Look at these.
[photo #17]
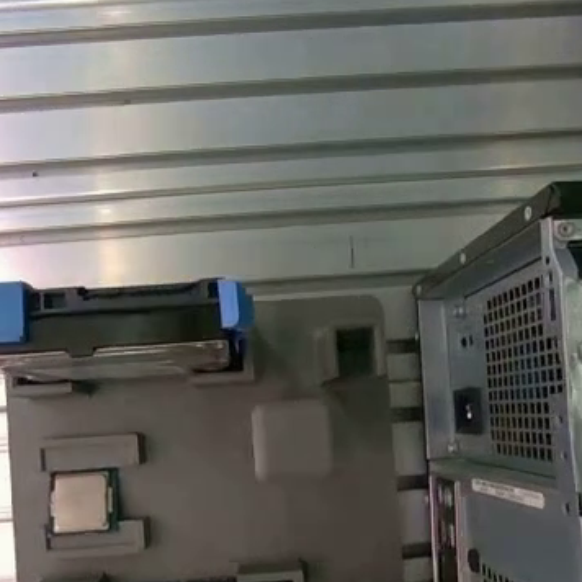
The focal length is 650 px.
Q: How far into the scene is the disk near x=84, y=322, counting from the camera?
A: 0.221 m
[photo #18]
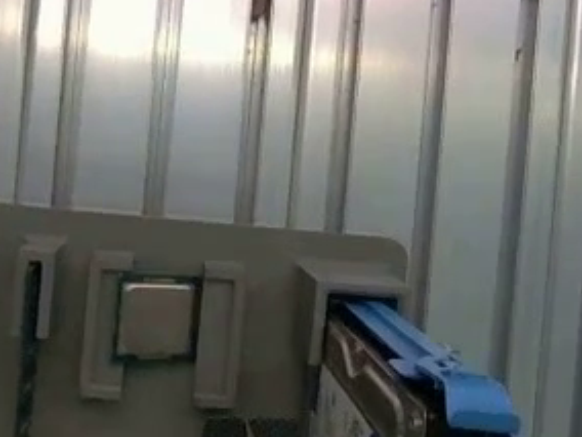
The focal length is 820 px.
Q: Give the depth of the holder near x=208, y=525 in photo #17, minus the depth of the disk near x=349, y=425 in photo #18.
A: 0.097 m
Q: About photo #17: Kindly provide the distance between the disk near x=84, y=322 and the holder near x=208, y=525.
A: 0.178 m
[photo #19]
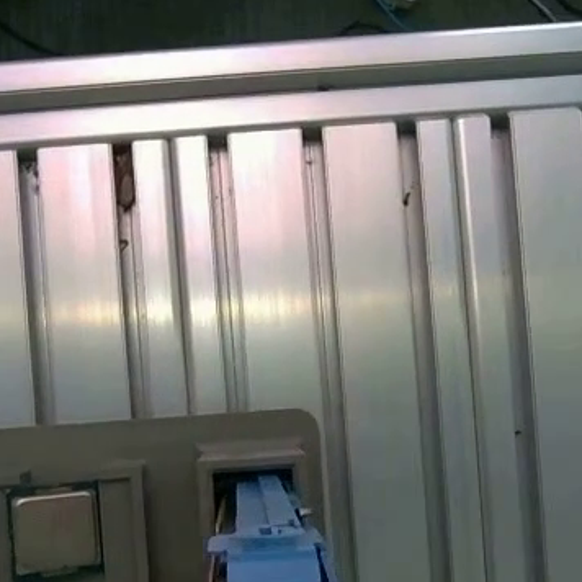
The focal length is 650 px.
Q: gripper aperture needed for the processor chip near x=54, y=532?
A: 0.032 m
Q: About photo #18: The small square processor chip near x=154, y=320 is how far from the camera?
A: 0.336 m
